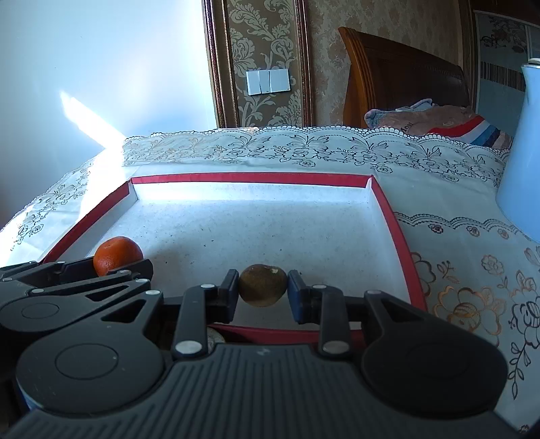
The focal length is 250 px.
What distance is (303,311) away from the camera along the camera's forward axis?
0.317ft

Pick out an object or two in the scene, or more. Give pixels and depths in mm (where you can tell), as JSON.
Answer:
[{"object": "pale blue jug", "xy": [525, 161]}, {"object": "lace cloth", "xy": [456, 287]}, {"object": "small brownish-green fruit", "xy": [262, 285], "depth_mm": 125}]

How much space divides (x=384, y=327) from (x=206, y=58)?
2.857 ft

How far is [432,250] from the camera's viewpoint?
197 millimetres

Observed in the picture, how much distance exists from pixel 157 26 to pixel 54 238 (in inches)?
29.02

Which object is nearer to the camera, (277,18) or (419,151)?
(419,151)

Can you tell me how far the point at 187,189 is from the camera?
12.16 inches

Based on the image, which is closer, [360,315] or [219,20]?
[360,315]

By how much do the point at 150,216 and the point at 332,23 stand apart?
1138 mm

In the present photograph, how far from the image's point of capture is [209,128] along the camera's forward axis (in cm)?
84.6

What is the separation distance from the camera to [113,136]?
0.73 meters

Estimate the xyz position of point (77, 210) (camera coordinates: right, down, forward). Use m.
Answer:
(-0.299, -0.006, 0.329)

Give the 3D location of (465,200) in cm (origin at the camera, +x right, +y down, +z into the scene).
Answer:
(27.6, -1.8, 25.9)

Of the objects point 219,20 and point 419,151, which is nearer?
point 419,151

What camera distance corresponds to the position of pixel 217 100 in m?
0.77

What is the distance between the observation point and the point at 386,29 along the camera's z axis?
101.4cm

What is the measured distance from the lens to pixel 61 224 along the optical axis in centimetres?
29.4

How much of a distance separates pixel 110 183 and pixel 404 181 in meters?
0.48
